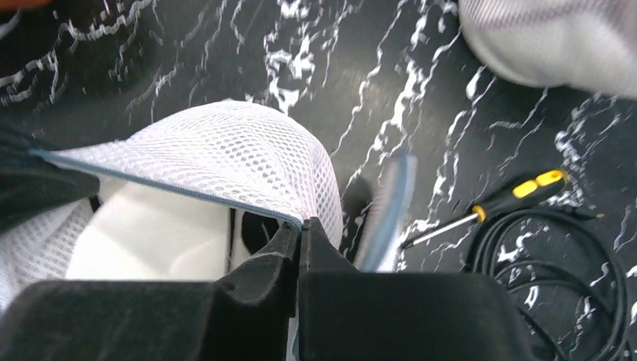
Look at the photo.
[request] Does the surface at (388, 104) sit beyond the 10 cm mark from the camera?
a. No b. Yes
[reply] b.
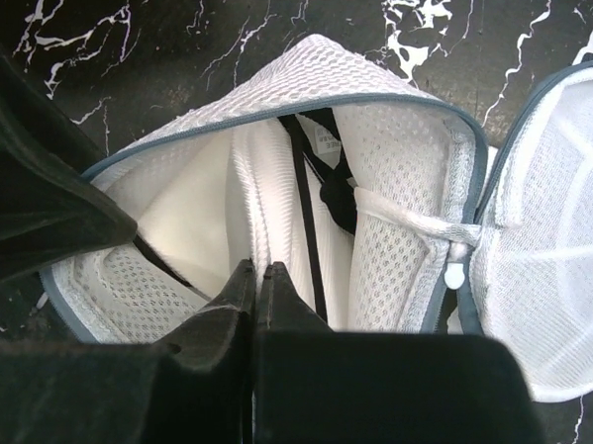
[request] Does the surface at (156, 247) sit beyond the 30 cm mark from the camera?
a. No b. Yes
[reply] a.
